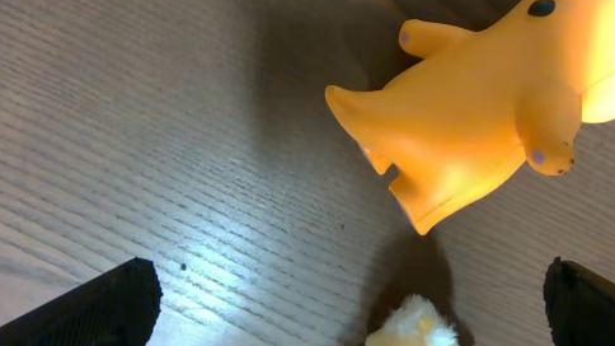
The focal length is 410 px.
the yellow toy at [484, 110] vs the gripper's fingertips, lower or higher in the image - Higher.
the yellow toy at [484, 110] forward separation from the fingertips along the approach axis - 0.071 m.
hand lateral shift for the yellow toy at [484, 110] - 0.051 m right.
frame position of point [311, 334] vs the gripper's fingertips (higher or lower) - Lower.
